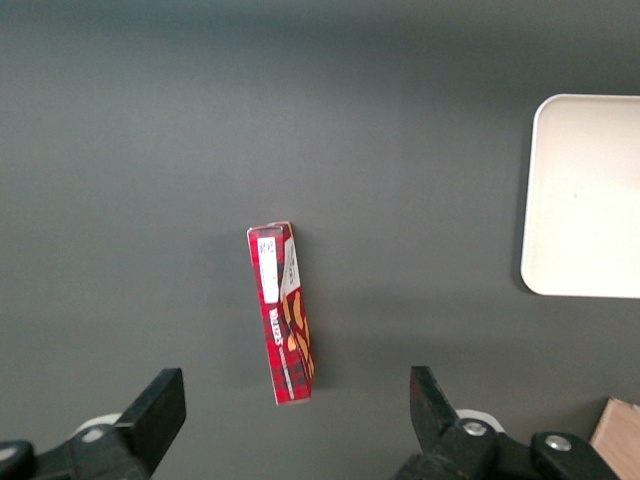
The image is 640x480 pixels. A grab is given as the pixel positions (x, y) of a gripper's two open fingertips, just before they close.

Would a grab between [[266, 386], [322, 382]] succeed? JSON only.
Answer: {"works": false, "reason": "off_balance"}

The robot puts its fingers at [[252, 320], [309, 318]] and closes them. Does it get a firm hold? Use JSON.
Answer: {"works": true}

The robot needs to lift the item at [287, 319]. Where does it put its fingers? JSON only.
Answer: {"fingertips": [[250, 318], [307, 309]]}

